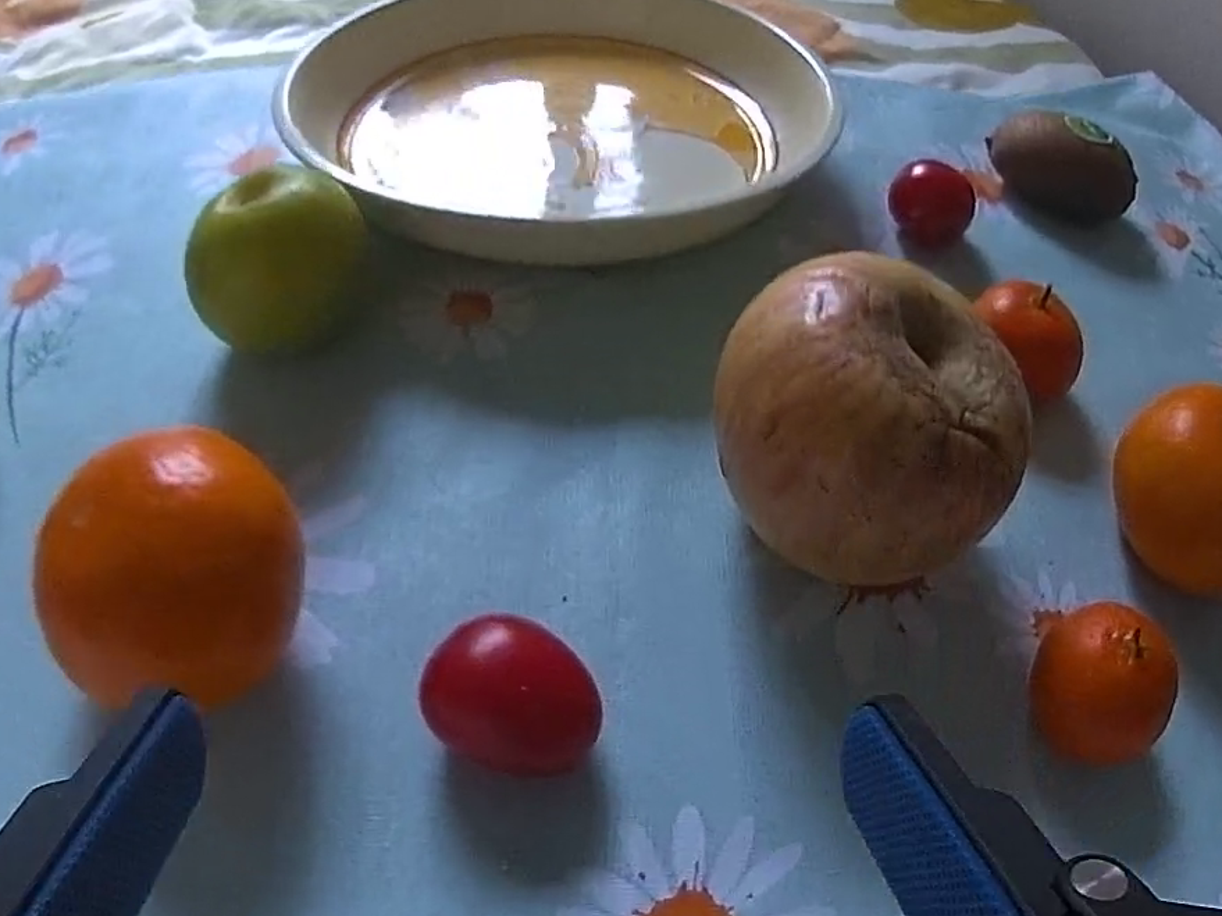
**Question:** To bring the dish @ column 544, row 118 to the kiwi @ column 1054, row 161, should the robot move it toward the left or the right side of the image?
**Answer:** Right.

**Question:** Versus the red tomato @ column 505, row 690, is the kiwi @ column 1054, row 161 further right or further left in the image?
**Answer:** Right.

**Question:** is the red tomato @ column 505, row 690 less than 8cm across
**Answer:** Yes.

**Question:** In the frame, which way do you look from the red tomato @ column 505, row 690 to find the kiwi @ column 1054, row 161: down or up?
**Answer:** Up.

**Question:** Relative to the photo, should the dish @ column 544, row 118 be pushed down or up so it arrives at the red tomato @ column 505, row 690?
**Answer:** Down.

**Question:** Relative to the red tomato @ column 505, row 690, is the dish @ column 544, row 118 closer to or farther from the camera?
**Answer:** Farther.

**Question:** Relative to the kiwi @ column 1054, row 161, is the red tomato @ column 505, row 690 farther from or closer to the camera?
**Answer:** Closer.

